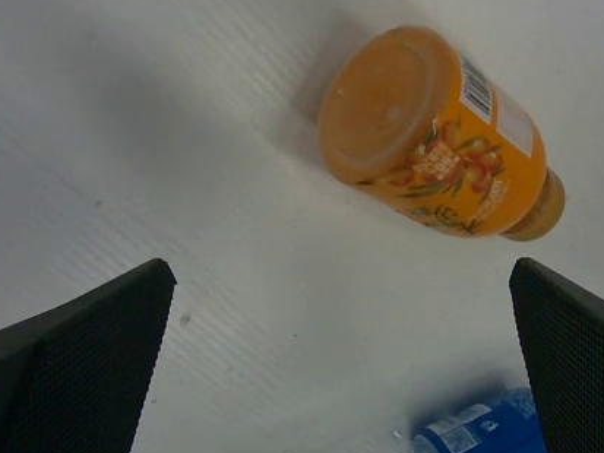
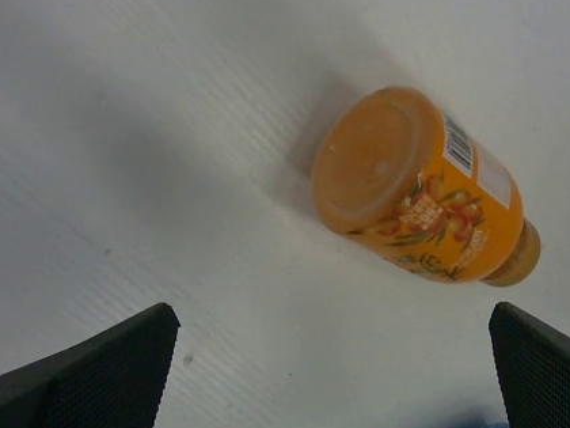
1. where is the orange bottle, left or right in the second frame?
right
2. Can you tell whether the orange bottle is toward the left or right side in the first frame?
right
